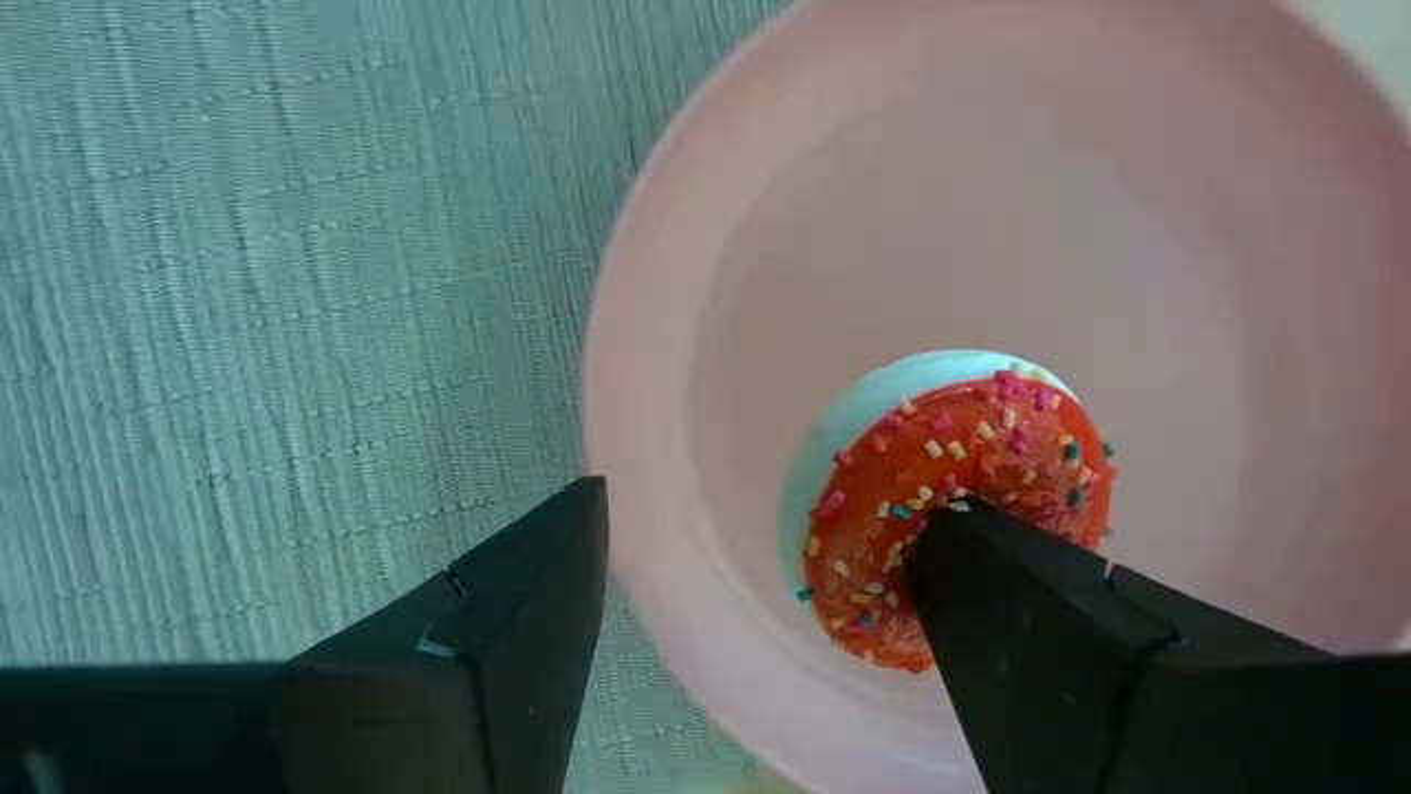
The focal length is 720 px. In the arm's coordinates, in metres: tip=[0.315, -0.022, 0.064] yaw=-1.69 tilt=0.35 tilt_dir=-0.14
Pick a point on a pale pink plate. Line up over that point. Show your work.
Pale pink plate: pixel (728, 287)
Going straight down, the gripper lands at: (770, 515)
Offset right in the image ≈ -0.005 m
Offset up in the image ≈ 0.042 m
Image right, in the arm's axes = (cos(yaw), sin(yaw)) = (cos(-1.69), sin(-1.69)) = (-0.119, -0.993)
Image up, in the arm's axes = (-sin(yaw), cos(yaw)) = (0.993, -0.119)
Move = offset right × image right + offset up × image up = -0.005 × (-0.119, -0.993) + 0.042 × (0.993, -0.119) = (0.042, 0.000) m
New position = tip + move = (0.315, -0.022) + (0.042, 0.000) = (0.357, -0.022) m
Distance to move = √(0.042² + 0.000²) = 0.042 m
Lined up to begin with (within 0.02 m)? 0.042 ≥ 0.02, so no
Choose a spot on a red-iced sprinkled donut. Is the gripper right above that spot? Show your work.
Red-iced sprinkled donut: pixel (907, 468)
Going straight down, the gripper lands at: (770, 515)
Offset right in the image ≈ 0.015 m
Offset up in the image ≈ 0.009 m
Image right, in the arm's axes = (cos(yaw), sin(yaw)) = (cos(-1.69), sin(-1.69)) = (-0.119, -0.993)
Image up, in the arm's axes = (-sin(yaw), cos(yaw)) = (0.993, -0.119)
Move = offset right × image right + offset up × image up = 0.015 × (-0.119, -0.993) + 0.009 × (0.993, -0.119) = (0.007, -0.016) m
New position = tip + move = (0.315, -0.022) + (0.007, -0.016) = (0.322, -0.038) m
Distance to move = √(0.007² + (-0.016)²) = 0.017 m
Lined up (within 0.02 m)? 0.017 < 0.02, so yes
